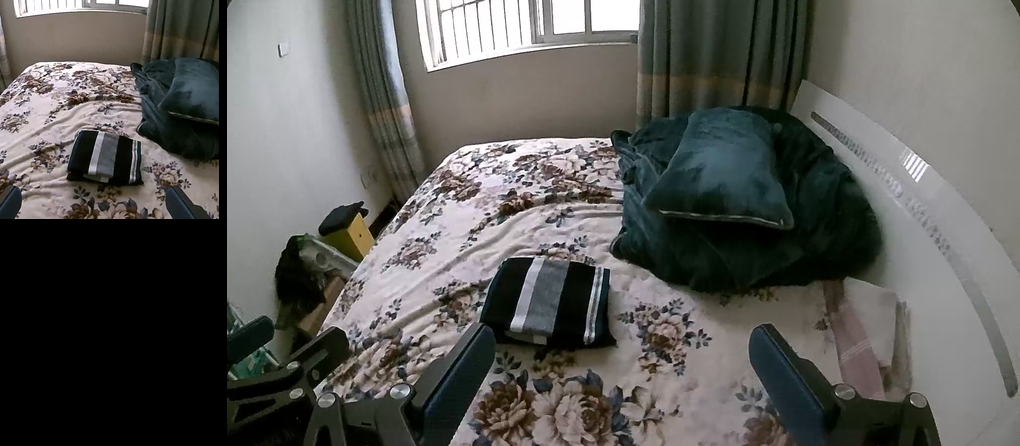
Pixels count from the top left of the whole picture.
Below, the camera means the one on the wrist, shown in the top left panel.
width of the folded garment at (105, 159)?

30 cm.

How far away does the dark teal blanket at (205, 141) sit from the point where this was shot?

70 cm.

Let me know the depth of the cream bedspread at (40, 118).

99 cm.

